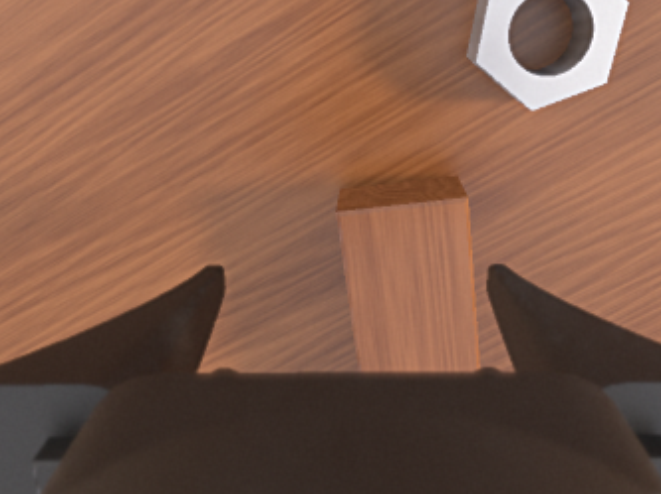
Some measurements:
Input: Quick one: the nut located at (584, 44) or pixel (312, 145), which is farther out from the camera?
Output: pixel (312, 145)
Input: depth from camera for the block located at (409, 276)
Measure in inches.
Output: 7.8 in
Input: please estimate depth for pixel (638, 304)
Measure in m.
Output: 0.226 m
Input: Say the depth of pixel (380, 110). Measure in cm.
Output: 20.6 cm
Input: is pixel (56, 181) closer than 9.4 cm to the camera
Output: no
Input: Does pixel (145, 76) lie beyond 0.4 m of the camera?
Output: no
